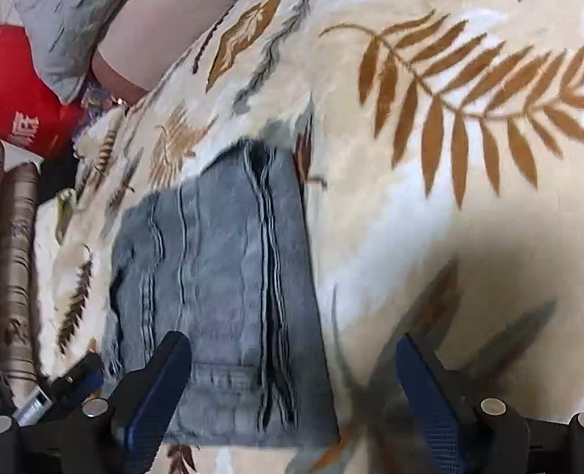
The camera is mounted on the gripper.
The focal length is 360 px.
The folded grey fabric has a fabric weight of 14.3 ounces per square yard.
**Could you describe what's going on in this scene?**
A piece of folded grey, denim-like fabric lies on a cream cloth printed with brown and grey leaves. The dark fingers of a gripper reach in from below, and some red, grey and pinkish items are gathered toward the upper left.

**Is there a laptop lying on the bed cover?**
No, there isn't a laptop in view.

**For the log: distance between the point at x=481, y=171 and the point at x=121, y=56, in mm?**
The Euclidean distance from the point at x=481, y=171 to the point at x=121, y=56 measures 755 mm.

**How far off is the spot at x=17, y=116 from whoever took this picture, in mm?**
The spot at x=17, y=116 lies at roughly 647 mm from the camera.

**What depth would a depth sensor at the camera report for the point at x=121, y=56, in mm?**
From the look of it, the point at x=121, y=56 is 632 mm from the camera.

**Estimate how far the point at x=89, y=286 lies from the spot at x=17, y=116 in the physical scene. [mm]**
In the real scene, the spot at x=17, y=116 and the point at x=89, y=286 are separated by 528 mm, point to point.

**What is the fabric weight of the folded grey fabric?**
14.3 ounces per square yard

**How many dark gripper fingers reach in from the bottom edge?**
Two dark gripper fingers reach in from the bottom edge.

